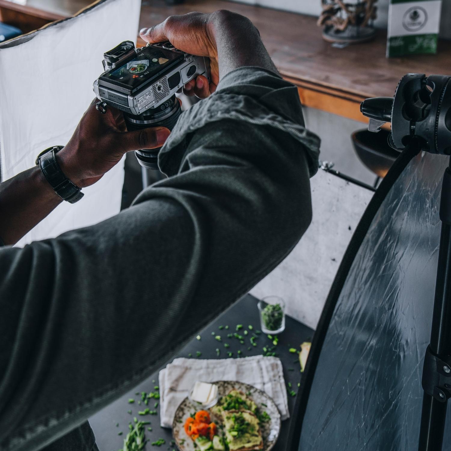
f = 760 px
**Question:** How long is the wristwatch please?
**Answer:** ~3.1 inches.

**Question:** I need the length of the small glass dish at (272, 314).
**Answer:** ~2.9 inches.

**Question:** From the camera lens at (154, 119), how far is the wristwatch at (57, 175)?
**Answer:** ~6.9 inches.

**Question:** Say the depth of the mirrorless camera.
**Answer:** ~33.5 inches.

